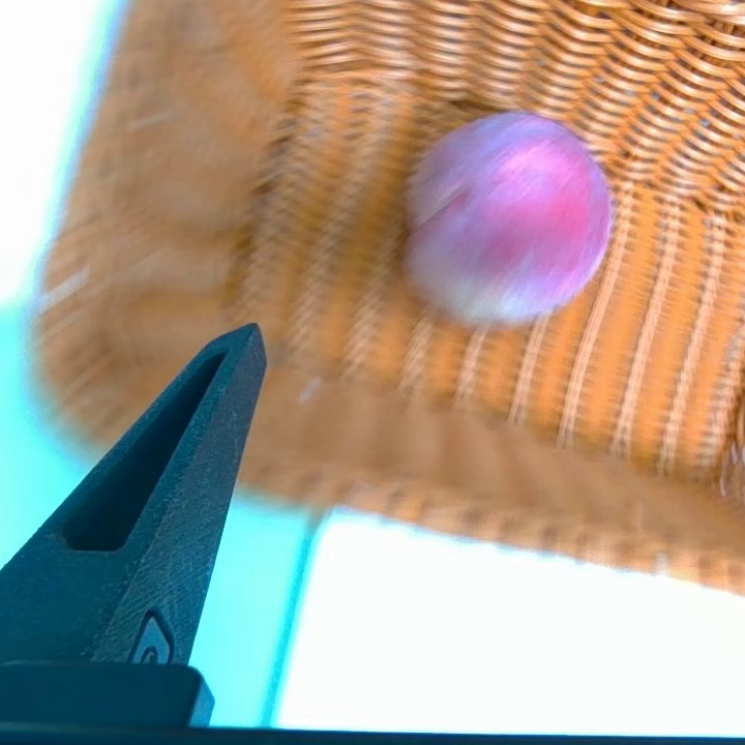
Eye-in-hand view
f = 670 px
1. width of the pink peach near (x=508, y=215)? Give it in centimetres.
About 7.1 cm across.
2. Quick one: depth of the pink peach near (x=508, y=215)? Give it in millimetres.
Roughly 219 mm.
